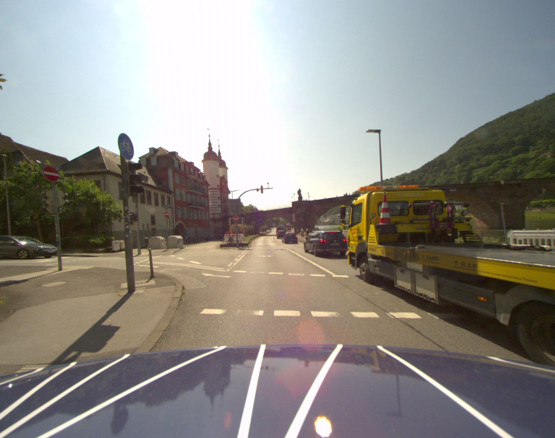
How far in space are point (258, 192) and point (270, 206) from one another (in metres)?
45.2

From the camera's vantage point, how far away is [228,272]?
8.83 meters

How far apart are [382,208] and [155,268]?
31.6ft

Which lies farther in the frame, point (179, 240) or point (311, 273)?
point (179, 240)

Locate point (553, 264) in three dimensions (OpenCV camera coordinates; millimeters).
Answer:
(4308, 722, 3802)

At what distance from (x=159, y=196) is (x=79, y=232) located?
1591 centimetres

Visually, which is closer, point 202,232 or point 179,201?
point 179,201

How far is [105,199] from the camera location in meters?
22.6

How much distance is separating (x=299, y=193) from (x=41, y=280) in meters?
74.4

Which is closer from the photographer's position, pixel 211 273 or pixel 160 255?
pixel 211 273

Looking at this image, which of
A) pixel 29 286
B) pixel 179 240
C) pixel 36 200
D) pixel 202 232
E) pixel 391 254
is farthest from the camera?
pixel 202 232

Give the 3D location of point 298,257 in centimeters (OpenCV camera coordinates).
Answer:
(121, 238, 1385)

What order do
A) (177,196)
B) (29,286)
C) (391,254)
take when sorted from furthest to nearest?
(177,196) → (29,286) → (391,254)

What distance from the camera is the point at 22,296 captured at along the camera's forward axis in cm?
526

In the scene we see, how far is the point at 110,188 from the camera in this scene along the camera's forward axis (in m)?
27.0

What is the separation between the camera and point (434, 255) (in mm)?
5196

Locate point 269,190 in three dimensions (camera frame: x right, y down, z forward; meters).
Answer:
(-0.95, -3.10, 24.79)

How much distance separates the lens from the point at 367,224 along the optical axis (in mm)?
6103

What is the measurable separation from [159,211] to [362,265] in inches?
1565

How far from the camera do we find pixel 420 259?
159 inches

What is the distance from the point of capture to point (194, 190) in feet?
172

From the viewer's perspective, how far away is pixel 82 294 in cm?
545

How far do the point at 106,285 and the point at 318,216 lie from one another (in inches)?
2526
